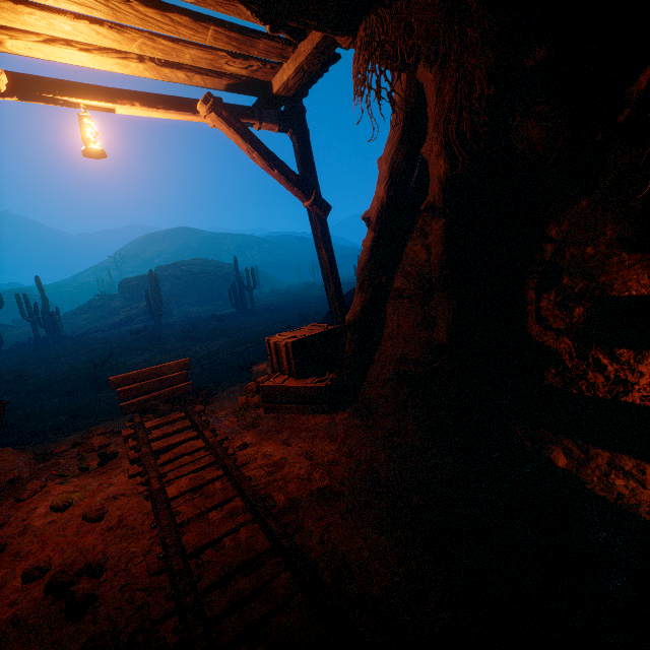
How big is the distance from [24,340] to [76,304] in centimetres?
3520

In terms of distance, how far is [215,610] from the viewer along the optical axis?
2.14 meters

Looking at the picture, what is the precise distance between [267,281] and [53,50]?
4800 cm

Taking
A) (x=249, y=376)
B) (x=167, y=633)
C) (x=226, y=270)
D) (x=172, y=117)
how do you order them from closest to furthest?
(x=167, y=633) → (x=172, y=117) → (x=249, y=376) → (x=226, y=270)

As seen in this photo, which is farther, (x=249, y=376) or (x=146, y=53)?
(x=249, y=376)

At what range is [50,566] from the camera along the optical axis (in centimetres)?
254

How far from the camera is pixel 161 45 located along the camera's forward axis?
3.29 m

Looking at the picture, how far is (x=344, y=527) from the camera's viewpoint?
2.71 metres

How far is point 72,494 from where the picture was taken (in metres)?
3.50

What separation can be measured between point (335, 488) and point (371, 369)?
6.55 ft

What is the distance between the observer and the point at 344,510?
2.91 metres

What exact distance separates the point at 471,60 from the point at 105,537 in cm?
472

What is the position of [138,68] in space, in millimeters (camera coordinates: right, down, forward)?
(-2048, -2819, 3572)

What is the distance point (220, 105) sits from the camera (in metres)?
4.07

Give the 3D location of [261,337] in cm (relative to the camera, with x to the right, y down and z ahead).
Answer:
(-252, 50, 1289)

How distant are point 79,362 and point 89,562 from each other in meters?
13.0

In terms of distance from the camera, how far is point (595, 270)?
102 inches

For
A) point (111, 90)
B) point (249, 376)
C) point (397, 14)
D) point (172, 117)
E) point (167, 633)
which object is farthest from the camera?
point (249, 376)

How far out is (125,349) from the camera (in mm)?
13992

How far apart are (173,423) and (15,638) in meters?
3.09

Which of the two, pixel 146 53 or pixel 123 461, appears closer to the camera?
pixel 146 53

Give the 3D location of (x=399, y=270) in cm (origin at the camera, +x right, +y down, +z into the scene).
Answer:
(93, -68, 406)

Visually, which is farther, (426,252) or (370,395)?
(370,395)
